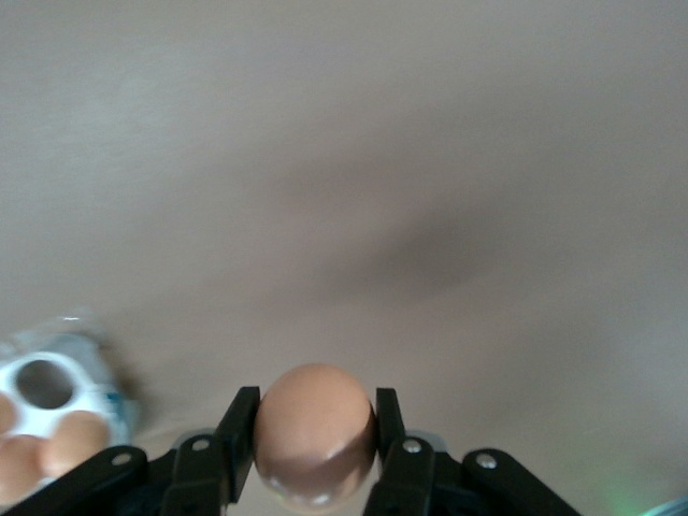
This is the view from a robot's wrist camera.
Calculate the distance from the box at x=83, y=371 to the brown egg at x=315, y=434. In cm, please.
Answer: Straight line: 22.8 cm.
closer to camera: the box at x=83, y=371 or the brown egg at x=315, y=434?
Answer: I'd say the brown egg.
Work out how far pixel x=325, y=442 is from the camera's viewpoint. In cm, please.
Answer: That's 13.2 cm.
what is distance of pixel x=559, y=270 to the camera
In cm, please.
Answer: Maybe 34.3 cm.
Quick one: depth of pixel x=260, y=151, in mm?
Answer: Roughly 283 mm from the viewpoint.
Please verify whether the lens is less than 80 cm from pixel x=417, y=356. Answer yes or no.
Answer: Yes
